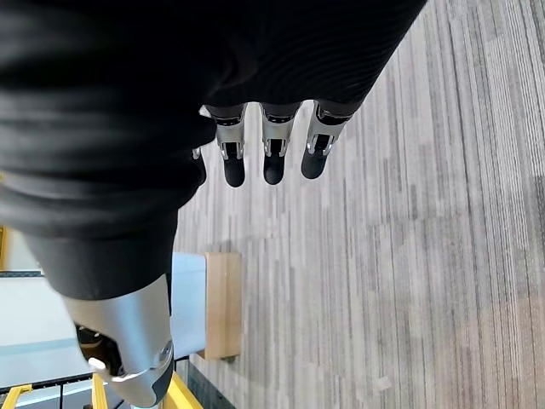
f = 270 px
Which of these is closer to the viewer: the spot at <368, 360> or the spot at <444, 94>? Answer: The spot at <444, 94>.
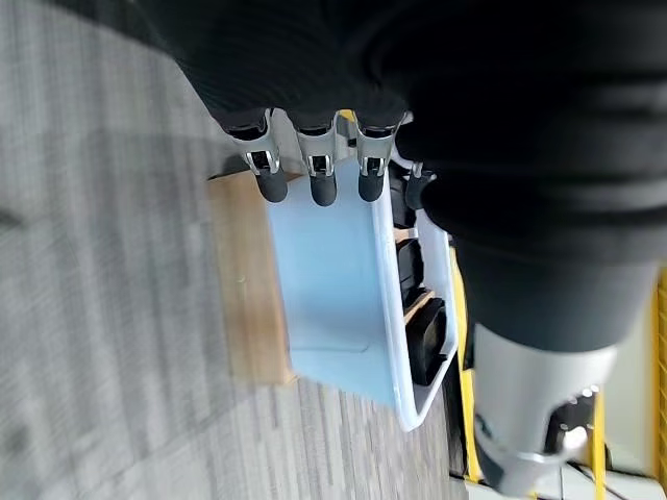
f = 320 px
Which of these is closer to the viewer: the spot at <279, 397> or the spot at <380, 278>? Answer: The spot at <380, 278>.
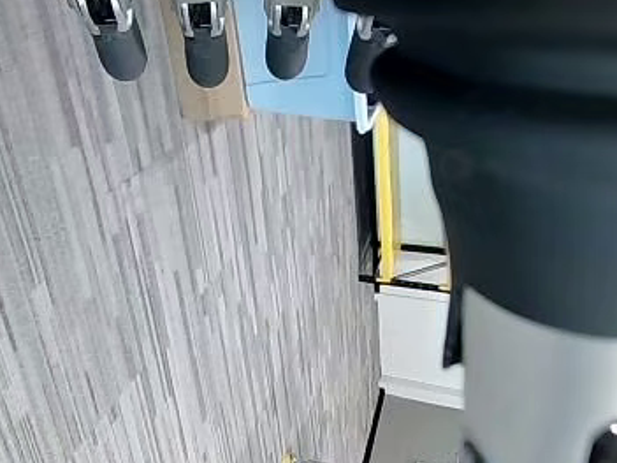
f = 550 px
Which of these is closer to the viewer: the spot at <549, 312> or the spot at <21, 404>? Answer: The spot at <549, 312>.
